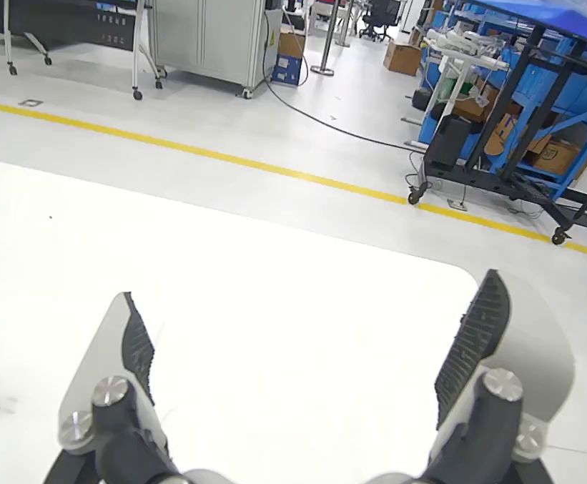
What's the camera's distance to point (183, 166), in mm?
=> About 2055 millimetres.
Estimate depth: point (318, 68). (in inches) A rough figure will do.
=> Roughly 177 inches.
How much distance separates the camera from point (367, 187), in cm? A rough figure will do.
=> Estimated at 230 centimetres.
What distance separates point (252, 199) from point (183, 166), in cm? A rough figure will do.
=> Somewhere around 50 centimetres.
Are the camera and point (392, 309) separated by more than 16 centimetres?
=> Yes.
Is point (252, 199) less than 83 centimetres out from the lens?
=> No.
